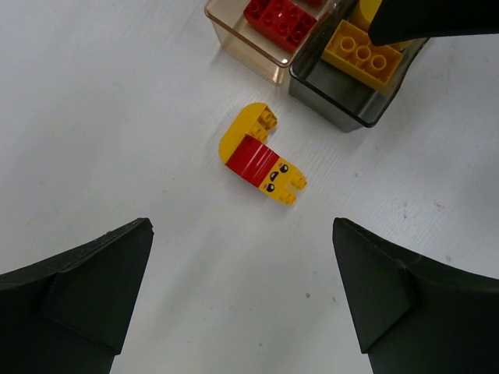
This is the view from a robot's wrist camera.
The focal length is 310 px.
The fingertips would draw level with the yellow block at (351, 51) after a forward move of 18 centimeters.
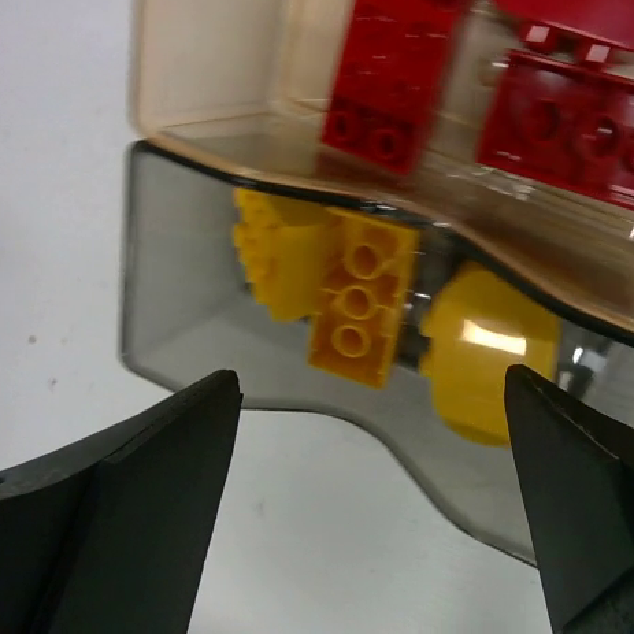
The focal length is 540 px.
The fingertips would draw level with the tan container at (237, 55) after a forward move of 12 centimeters.
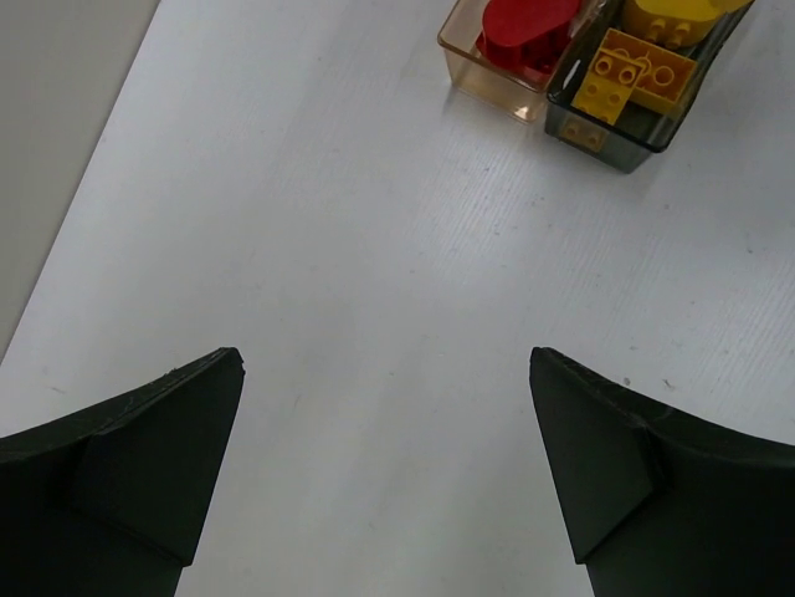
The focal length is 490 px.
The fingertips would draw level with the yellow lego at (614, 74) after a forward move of 25 centimeters.
